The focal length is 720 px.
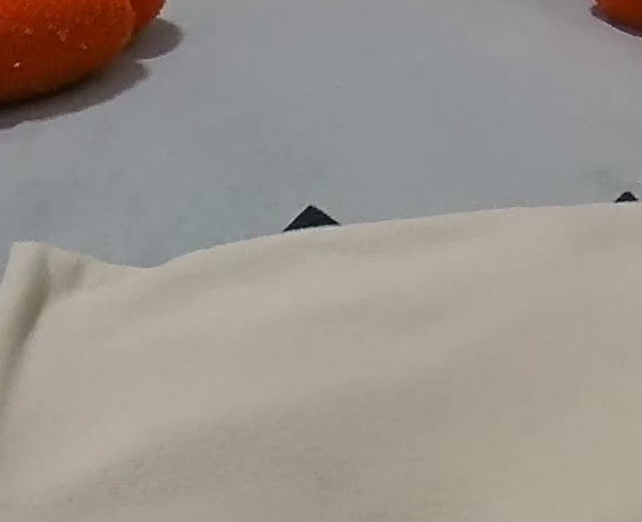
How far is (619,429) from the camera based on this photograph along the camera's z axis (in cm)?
17.4

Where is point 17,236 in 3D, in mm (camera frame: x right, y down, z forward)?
(-127, -13, 288)

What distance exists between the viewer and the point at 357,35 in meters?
0.550

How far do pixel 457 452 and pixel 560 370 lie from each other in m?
0.044

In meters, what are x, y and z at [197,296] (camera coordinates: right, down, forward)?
(-0.036, 0.010, 0.210)

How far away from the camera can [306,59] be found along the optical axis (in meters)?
0.490

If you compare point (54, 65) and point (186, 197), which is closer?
point (186, 197)

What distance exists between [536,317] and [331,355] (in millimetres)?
64

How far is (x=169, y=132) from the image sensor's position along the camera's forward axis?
0.380 meters

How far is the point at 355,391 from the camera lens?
17.8 cm

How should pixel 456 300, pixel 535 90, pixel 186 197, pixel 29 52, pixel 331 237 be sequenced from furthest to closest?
pixel 535 90 → pixel 29 52 → pixel 186 197 → pixel 331 237 → pixel 456 300

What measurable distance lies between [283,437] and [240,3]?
54.8 centimetres

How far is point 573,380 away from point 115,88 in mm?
344

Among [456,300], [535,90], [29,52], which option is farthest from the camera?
[535,90]

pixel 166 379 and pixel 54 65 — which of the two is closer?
pixel 166 379

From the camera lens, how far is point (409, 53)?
1.688 ft

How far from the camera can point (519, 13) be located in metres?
0.660

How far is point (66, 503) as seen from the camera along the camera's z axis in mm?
144

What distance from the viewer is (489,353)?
0.631ft

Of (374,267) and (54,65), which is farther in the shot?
(54,65)

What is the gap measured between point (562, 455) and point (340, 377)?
6.0cm

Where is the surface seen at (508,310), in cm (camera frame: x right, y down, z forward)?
(5.5, 1.3, 20.7)

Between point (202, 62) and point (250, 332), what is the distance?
0.329 meters
